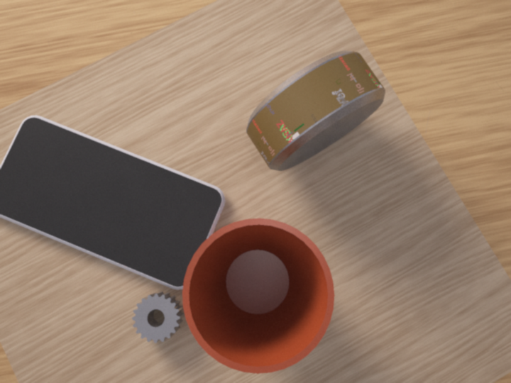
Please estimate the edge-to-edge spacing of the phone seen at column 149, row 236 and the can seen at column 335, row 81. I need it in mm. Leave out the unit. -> 40
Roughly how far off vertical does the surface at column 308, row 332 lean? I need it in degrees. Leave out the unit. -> 6
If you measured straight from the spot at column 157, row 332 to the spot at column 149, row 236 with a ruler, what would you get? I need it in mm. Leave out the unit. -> 64
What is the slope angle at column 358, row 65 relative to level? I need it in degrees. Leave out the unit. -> 41
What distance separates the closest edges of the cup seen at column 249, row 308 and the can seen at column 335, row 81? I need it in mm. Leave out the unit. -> 43
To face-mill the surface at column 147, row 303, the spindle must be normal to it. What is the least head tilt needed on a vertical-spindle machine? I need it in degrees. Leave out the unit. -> 0
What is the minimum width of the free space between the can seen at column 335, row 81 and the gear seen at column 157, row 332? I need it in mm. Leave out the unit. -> 106
